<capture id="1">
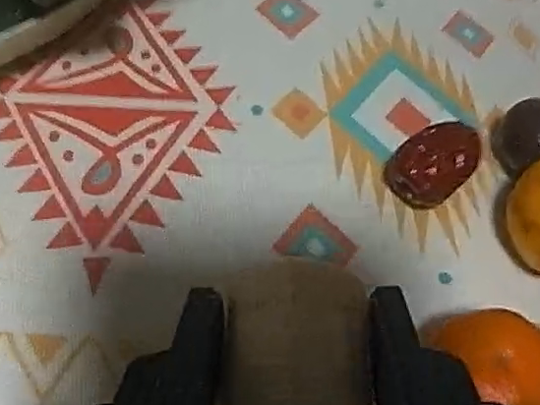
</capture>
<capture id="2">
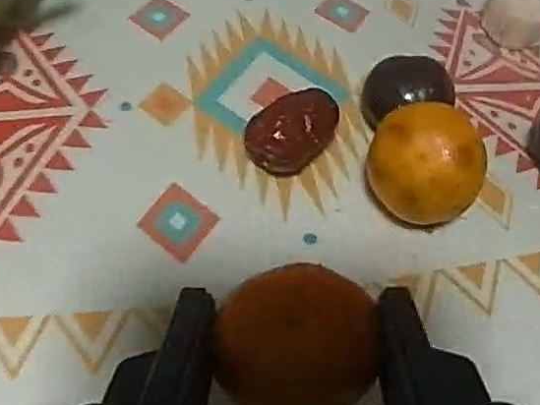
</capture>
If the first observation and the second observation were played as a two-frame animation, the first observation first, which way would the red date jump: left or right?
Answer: left
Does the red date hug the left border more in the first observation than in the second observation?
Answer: no
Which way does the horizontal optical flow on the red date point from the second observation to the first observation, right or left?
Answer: right
